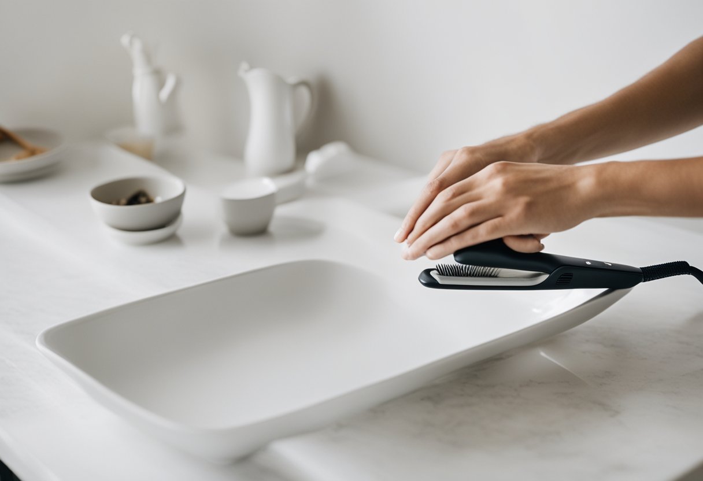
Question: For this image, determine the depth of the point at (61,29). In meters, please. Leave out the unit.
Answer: 1.97

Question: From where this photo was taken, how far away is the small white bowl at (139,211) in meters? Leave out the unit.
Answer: 1.54

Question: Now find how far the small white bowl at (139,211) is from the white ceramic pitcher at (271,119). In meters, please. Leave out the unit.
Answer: 0.36

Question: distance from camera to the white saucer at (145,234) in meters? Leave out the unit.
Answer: 1.54

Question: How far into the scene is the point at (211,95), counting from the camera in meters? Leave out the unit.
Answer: 2.18

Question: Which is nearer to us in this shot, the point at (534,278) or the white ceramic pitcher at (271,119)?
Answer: point at (534,278)

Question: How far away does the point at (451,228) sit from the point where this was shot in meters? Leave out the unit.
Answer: 1.22

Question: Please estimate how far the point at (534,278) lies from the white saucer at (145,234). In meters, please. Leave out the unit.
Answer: 0.57

